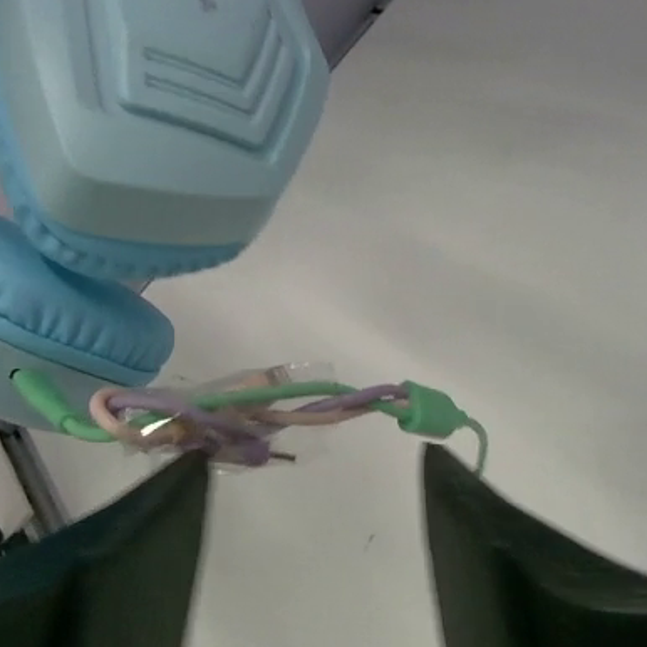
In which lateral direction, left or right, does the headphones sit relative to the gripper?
Left.
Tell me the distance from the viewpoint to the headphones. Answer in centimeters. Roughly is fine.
16 centimeters.
